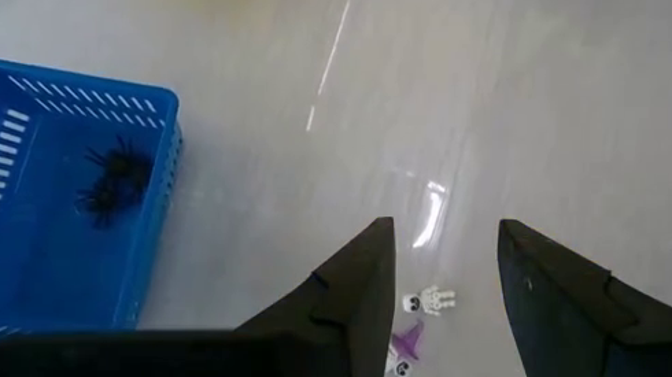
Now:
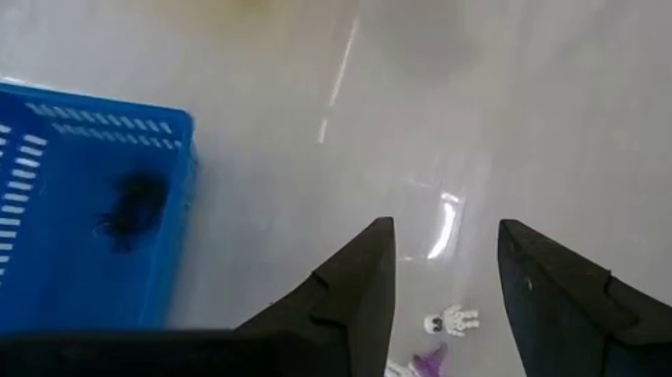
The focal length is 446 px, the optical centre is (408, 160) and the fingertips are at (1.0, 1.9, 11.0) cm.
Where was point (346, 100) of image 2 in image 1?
[334, 86]
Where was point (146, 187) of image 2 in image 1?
[129, 164]
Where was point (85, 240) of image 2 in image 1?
[66, 216]
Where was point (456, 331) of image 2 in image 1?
[433, 310]
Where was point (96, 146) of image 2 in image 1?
[79, 122]
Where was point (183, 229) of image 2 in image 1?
[165, 208]
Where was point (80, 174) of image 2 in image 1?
[62, 151]
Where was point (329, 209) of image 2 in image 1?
[315, 193]
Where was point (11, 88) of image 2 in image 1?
out of view
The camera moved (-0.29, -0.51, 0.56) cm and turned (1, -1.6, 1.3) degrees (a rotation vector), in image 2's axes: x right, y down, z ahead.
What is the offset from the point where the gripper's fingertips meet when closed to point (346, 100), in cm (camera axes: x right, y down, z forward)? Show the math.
Match in image 1: (334, 86)
Lens distortion: small
With the camera's turn undone = (334, 86) rotated by (-1, 1.6, -1.3) degrees = (345, 96)
Shift in y = 96 − 100 = -4 px, too small to triangulate
Depth ≈ 31.1 cm
Right of the camera = (x − centre x) × depth / focal length = (346 − 408) × 31.1 / 446 = -4.3 cm
Down from the camera = (y − centre y) × depth / focal length = (100 − 160) × 31.1 / 446 = -4.2 cm
Offset = (right, down, depth) − fingertips = (-4.3, -4.2, 31.1) − (1.0, 1.9, 11.0) = (-5.3, -6.1, 20.1) cm
Would the fingertips close on that exact spot? no
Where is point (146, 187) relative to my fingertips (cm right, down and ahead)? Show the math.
Match in image 1: (129, 164)
Lens distortion: small
With the camera's turn undone = (129, 164) rotated by (-1, 1.6, -1.3) degrees = (146, 178)
Shift in y = 178 − 187 = -9 px, too small to triangulate
Depth ≈ 27.4 cm
Right of the camera ≈ -16.3 cm
Down from the camera ≈ 1.7 cm
Offset = (right, down, depth) − fingertips = (-16.3, 1.7, 27.4) − (1.0, 1.9, 11.0) = (-17.3, -0.2, 16.4) cm
Would the fingertips close on that exact spot? no
